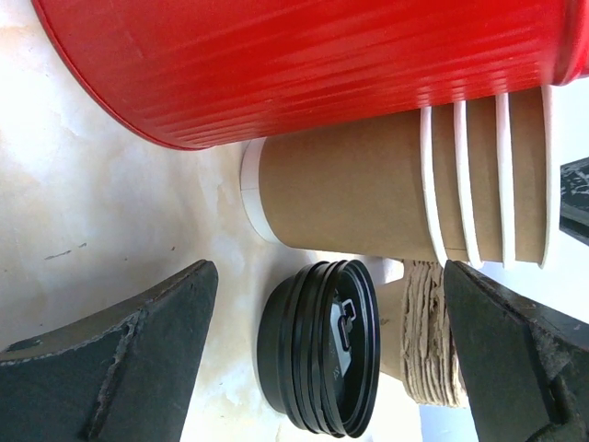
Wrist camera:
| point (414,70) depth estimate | 3.8 inches |
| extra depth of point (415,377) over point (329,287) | 3.2 inches |
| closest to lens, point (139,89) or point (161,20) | Point (161,20) |
